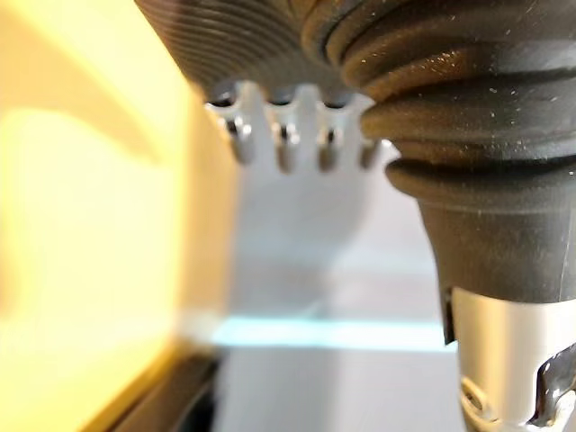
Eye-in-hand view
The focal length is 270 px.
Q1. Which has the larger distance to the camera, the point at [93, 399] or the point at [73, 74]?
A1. point at [93, 399]

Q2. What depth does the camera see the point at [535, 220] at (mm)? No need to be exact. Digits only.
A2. 51

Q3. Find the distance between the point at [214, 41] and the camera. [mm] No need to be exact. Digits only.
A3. 84

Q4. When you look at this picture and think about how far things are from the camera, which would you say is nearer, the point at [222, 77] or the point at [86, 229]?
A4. point at [222, 77]

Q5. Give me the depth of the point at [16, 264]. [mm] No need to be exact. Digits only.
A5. 95

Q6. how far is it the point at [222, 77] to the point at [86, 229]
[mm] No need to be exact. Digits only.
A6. 96

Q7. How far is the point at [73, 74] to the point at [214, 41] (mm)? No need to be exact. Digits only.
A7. 70

